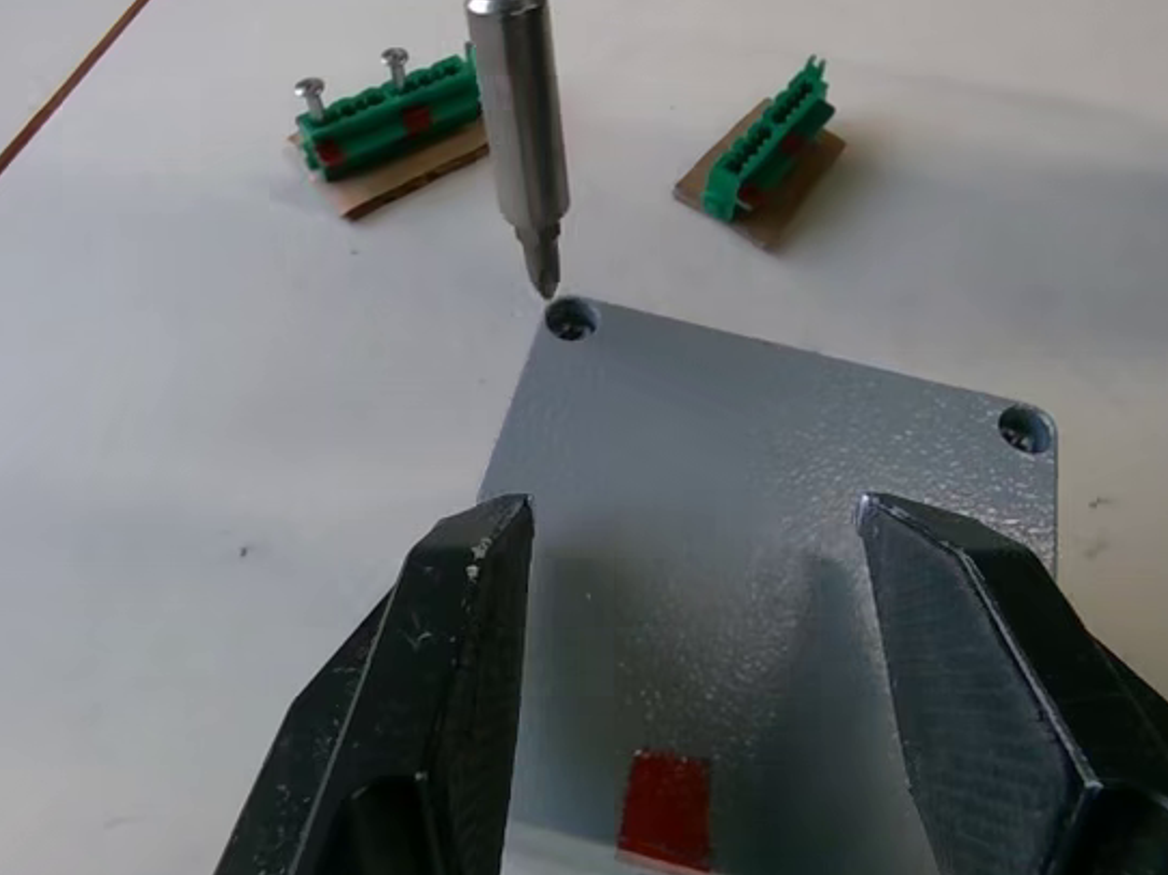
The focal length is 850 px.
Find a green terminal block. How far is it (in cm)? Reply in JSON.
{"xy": [759, 158], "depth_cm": 19.9}
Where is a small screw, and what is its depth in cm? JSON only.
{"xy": [309, 89], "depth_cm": 19.1}
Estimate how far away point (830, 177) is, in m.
0.217
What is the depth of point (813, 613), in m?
0.100
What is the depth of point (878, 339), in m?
0.192
